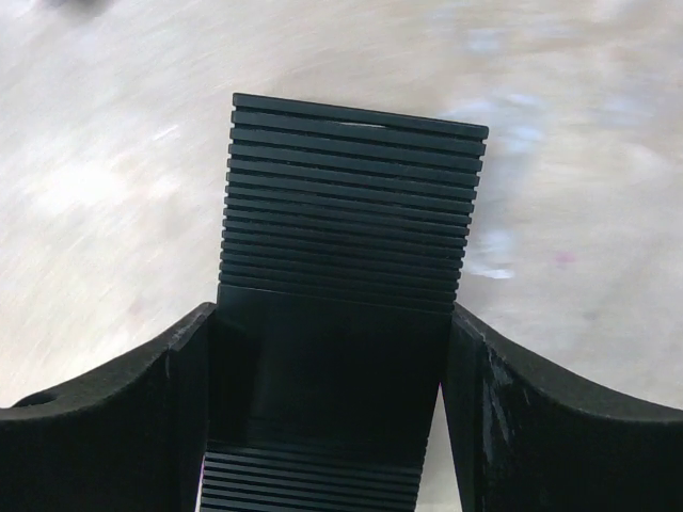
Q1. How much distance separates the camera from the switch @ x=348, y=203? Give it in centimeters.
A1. Roughly 12.5 cm from the viewpoint.

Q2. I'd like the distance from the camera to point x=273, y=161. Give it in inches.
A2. Point x=273, y=161 sits about 4.9 in away.

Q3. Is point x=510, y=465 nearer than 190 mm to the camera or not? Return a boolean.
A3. true

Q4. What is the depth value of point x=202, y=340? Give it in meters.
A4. It's about 0.128 m away.

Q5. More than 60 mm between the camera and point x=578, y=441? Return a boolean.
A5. true

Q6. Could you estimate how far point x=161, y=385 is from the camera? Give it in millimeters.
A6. About 104 mm.

